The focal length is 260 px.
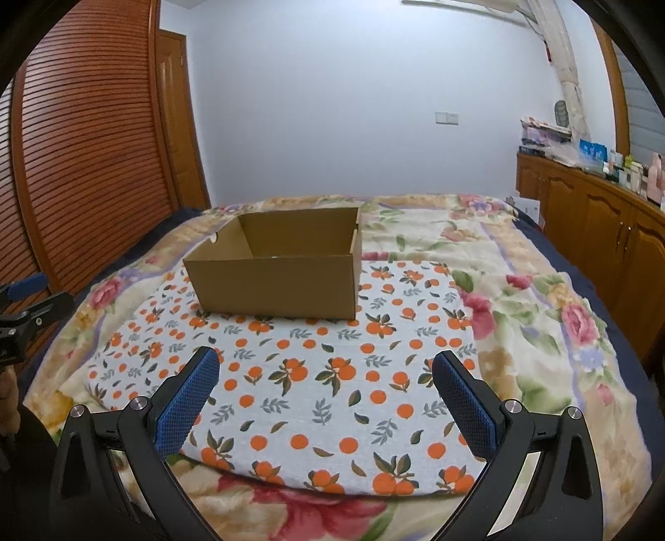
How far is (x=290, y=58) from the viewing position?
4.455ft

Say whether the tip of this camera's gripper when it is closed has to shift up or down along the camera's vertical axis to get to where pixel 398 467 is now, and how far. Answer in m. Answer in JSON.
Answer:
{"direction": "down", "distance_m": 0.169}

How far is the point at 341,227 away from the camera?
58.5 cm

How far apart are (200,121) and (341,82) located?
47.24 inches

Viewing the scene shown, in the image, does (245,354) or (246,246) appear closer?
(245,354)

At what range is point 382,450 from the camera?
23.2cm

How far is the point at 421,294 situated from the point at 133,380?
1.824ft

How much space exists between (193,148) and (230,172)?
0.400m

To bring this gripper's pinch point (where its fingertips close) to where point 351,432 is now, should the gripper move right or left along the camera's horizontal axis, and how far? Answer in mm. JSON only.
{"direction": "right", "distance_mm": 29}

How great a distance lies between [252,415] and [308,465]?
102mm

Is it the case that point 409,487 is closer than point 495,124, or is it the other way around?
point 409,487

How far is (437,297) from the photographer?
0.455 m

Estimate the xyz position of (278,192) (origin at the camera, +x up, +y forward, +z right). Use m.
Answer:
(0.677, 1.966, -0.382)

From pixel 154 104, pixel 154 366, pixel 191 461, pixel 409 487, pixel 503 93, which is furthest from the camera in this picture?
pixel 503 93

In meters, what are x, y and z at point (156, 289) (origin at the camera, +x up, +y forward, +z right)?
(-0.034, 0.567, -0.443)

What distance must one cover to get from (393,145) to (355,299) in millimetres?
1619

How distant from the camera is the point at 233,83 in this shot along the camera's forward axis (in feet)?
4.923

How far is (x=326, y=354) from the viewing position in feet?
1.210

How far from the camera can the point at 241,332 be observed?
1.399ft

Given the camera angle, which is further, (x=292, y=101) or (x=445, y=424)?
(x=292, y=101)

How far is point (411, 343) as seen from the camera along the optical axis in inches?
14.36

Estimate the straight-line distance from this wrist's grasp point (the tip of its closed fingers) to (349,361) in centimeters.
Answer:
24.1

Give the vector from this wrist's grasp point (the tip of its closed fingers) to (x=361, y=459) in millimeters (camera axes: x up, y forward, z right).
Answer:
(-164, 96, 38)

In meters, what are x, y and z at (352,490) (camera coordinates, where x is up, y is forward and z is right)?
(-0.221, 0.194, 0.028)

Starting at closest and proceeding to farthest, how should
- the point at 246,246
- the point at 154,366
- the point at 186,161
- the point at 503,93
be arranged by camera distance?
1. the point at 154,366
2. the point at 246,246
3. the point at 503,93
4. the point at 186,161

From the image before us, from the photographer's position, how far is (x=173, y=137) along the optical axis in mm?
1498

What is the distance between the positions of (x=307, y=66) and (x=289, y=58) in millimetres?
167
